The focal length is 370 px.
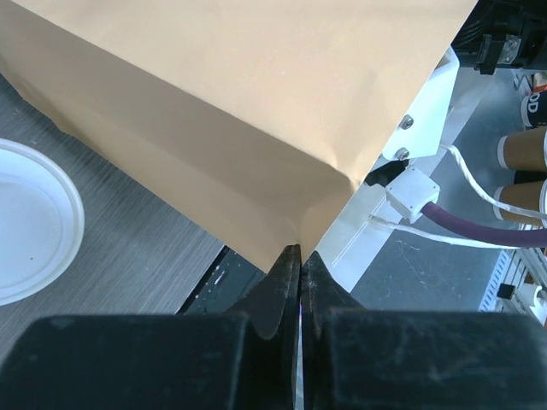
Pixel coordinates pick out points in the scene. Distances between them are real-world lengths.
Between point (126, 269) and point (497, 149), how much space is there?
2.129 feet

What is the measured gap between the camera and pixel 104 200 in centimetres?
31.5

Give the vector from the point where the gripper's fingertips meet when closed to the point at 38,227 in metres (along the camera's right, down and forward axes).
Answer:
(-0.136, -0.007, 0.058)

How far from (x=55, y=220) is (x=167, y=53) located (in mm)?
138

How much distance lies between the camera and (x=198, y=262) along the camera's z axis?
358 millimetres

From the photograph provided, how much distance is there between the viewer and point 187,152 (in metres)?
0.144

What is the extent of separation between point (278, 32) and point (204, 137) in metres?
0.041

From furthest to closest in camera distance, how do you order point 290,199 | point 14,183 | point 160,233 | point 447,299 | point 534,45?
point 447,299 → point 160,233 → point 14,183 → point 534,45 → point 290,199

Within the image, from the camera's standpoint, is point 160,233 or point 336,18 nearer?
point 336,18

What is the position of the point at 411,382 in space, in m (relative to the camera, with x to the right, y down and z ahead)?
(0.011, 0.015, 0.030)

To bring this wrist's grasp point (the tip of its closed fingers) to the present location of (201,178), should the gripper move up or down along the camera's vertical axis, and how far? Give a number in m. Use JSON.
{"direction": "up", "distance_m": 0.029}

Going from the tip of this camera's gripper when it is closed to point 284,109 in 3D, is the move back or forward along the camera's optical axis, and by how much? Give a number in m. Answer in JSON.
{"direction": "back", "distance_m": 0.046}

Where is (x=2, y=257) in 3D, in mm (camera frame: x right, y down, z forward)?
(-138, 27, 200)

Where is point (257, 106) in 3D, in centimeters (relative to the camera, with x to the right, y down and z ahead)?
(-0.4, -2.8, 10.5)

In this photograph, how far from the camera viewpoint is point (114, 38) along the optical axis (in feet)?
0.417

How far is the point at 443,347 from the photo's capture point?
0.031 m

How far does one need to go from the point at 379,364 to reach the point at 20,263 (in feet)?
0.736

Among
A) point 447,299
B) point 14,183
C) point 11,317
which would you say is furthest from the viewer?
point 447,299

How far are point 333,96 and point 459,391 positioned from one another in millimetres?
87

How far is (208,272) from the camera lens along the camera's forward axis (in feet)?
1.195

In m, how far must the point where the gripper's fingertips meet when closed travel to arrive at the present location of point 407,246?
0.412

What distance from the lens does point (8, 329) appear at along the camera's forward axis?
0.284 meters

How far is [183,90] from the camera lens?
0.114 m

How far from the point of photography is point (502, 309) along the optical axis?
67.9 centimetres

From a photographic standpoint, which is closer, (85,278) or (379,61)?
(379,61)

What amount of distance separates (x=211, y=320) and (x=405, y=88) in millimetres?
92
